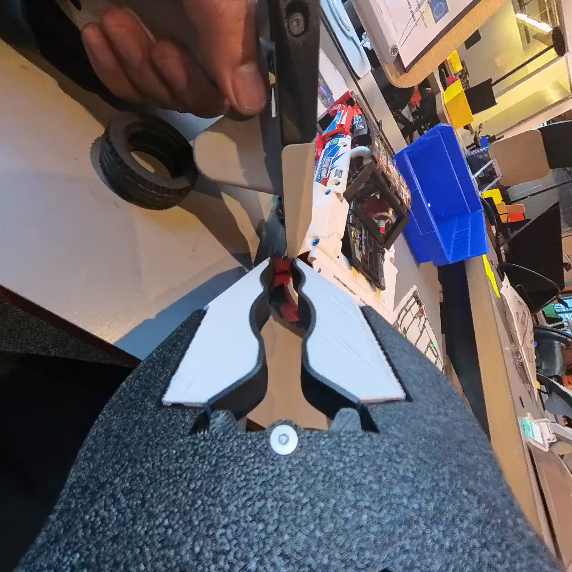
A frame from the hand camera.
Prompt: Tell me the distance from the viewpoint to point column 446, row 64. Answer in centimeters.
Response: About 293.0 centimeters.

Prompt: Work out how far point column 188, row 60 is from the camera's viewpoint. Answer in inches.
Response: About 4.2 inches.

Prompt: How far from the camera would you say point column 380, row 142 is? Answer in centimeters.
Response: About 22.8 centimeters.

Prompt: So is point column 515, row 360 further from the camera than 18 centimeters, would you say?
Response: Yes.

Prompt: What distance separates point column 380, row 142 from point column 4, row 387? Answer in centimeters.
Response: About 35.1 centimeters.

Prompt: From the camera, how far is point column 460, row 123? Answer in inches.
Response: About 61.3 inches.

